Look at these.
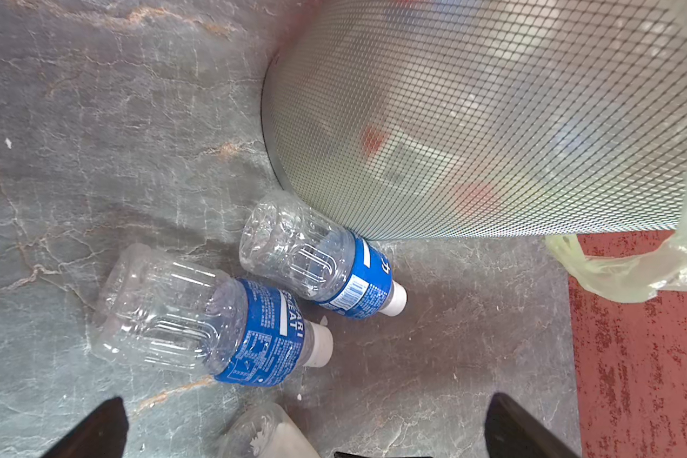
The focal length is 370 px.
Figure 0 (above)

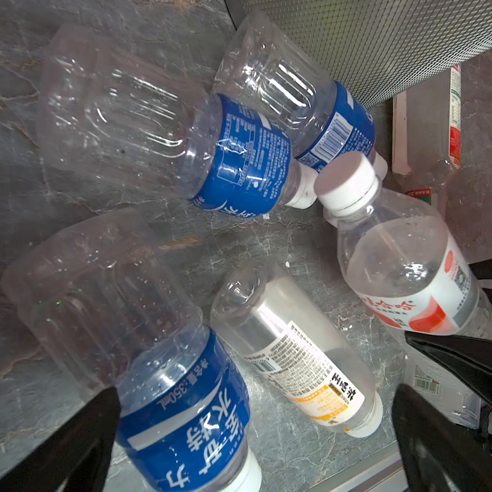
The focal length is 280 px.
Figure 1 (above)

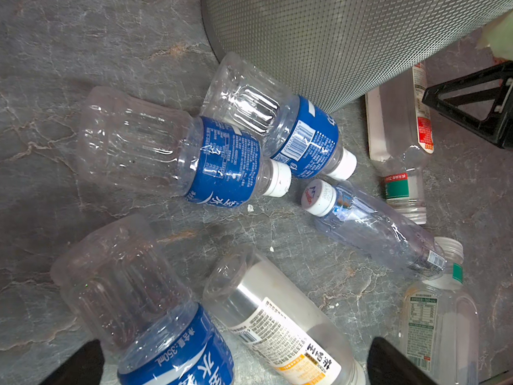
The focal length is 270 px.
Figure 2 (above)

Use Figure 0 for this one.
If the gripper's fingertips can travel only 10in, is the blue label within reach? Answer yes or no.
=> yes
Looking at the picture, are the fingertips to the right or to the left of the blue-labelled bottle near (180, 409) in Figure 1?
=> right
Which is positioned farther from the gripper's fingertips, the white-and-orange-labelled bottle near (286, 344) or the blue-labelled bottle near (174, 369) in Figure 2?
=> white-and-orange-labelled bottle
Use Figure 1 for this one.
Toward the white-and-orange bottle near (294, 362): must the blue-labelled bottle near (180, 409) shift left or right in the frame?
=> right
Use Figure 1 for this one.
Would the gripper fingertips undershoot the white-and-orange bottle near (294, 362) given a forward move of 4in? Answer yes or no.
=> no
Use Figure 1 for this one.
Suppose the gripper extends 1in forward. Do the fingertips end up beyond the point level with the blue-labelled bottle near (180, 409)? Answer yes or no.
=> yes
